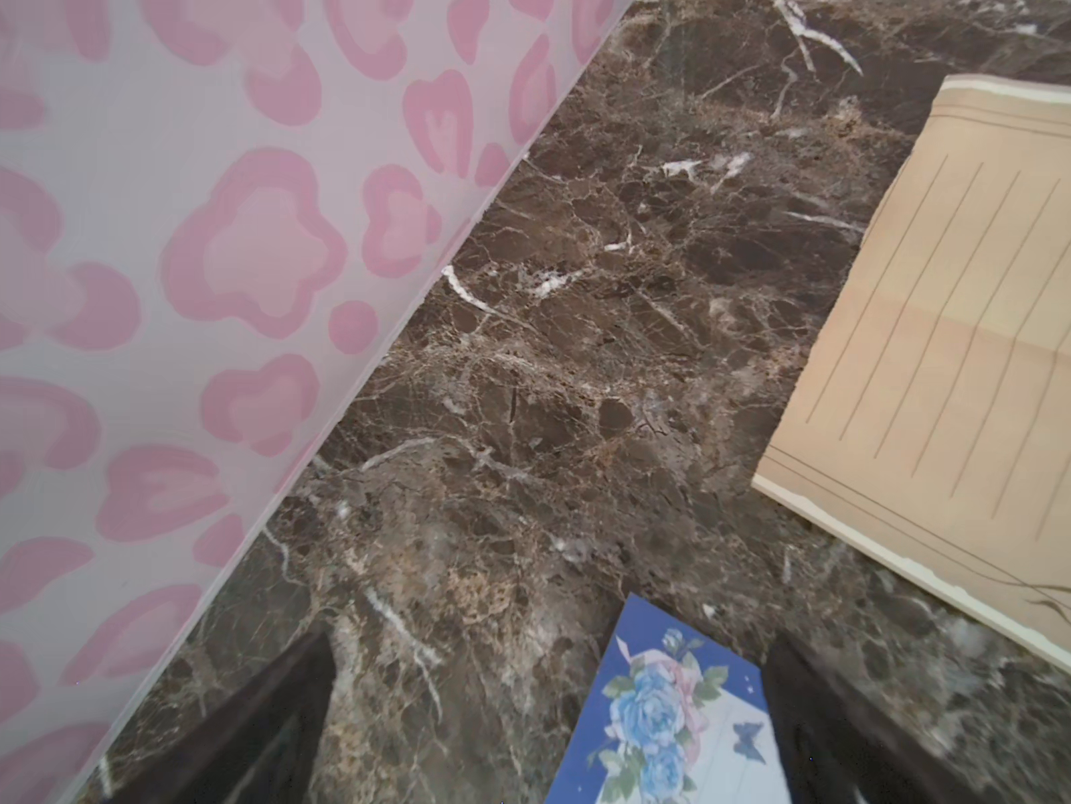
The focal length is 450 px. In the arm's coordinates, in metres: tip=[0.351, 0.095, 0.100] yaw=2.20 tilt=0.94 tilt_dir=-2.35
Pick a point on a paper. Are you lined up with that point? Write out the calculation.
Paper: at (989, 433)
Spot straight below the gripper: (595, 645)
Gap right in the picture ≈ 0.146 m
Gap up in the picture ≈ 0.063 m
Picture right, in the arm's axes = (cos(yaw), sin(yaw)) = (cos(2.20), sin(2.20)) = (-0.589, 0.808)
Picture up, in the arm's axes = (-sin(yaw), cos(yaw)) = (-0.808, -0.589)
Move = gap right · picture right + gap up · picture up = 0.146 · (-0.589, 0.808) + 0.063 · (-0.808, -0.589) = (-0.137, 0.081) m
Target = tip + move = (0.351, 0.095) + (-0.137, 0.081) = (0.214, 0.176) m
Distance to move = √((-0.137)² + 0.081²) = 0.159 m
Lined up (within 0.02 m)? 0.159 ≥ 0.02, so no
